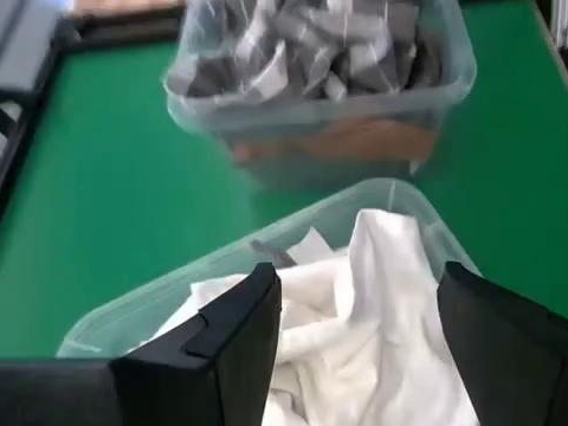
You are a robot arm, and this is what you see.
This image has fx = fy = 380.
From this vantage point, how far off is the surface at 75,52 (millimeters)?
644 millimeters
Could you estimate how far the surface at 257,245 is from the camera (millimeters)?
416 millimeters
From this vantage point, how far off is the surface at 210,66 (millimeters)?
339 millimeters
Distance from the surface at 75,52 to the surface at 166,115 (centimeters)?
23.5 centimeters
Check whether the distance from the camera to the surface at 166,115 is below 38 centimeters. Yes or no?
no
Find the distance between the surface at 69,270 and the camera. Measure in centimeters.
45.1 centimeters
